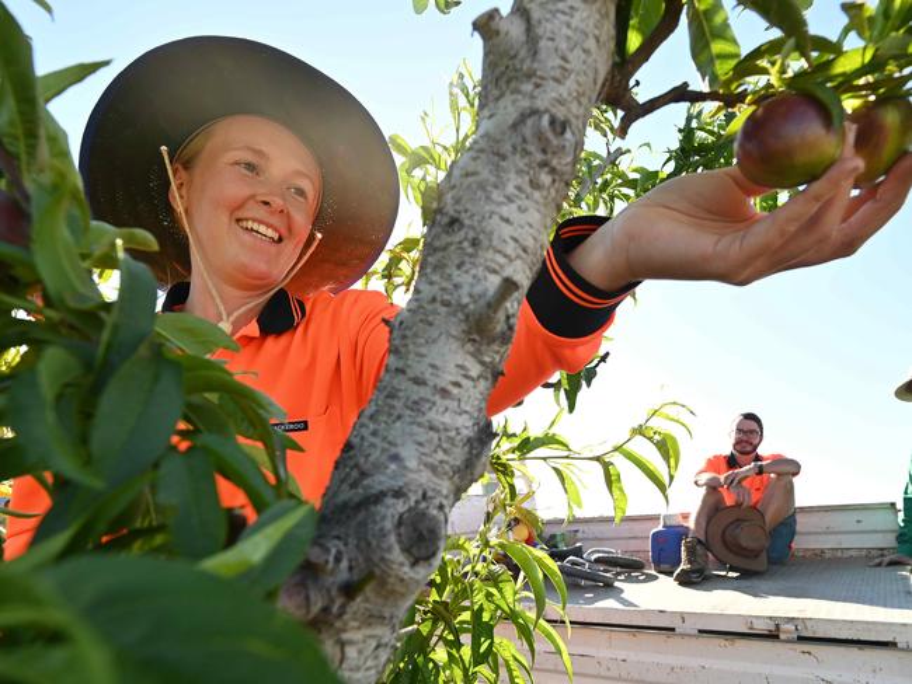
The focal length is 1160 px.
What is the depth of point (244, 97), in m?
1.285
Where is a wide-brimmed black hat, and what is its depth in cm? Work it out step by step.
Pixel: (222, 93)
Edge pixels: (93, 110), (396, 191)
Size in the image = √((396 - 93)² + (191 - 110)²) = 314 px
Real size ≈ 35.7 cm
Depth = focal length · real size / size in the image = 1160 · 35.7 / 314 = 131.9 cm
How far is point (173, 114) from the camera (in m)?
1.301
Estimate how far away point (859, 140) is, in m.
0.797
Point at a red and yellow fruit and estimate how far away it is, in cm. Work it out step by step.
Pixel: (787, 142)
Edge pixels: (738, 163), (834, 122)
Size in the image = √((834 - 738)² + (163 - 122)²) = 104 px
Real size ≈ 6.9 cm
Depth = focal length · real size / size in the image = 1160 · 6.9 / 104 = 77.0 cm
